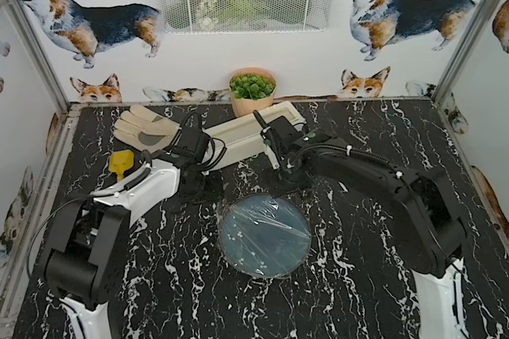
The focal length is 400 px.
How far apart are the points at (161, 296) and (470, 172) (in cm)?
90.7
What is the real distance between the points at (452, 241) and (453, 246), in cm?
0.7
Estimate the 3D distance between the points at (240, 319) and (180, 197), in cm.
28.7
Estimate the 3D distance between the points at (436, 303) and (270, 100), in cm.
65.3
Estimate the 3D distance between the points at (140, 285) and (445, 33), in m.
1.036
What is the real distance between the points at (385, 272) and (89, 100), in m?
0.984
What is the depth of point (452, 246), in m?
0.556
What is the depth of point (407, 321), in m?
0.829
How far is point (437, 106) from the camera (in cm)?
126.8
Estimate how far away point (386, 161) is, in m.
0.603
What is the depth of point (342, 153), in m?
0.656
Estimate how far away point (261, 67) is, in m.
1.208
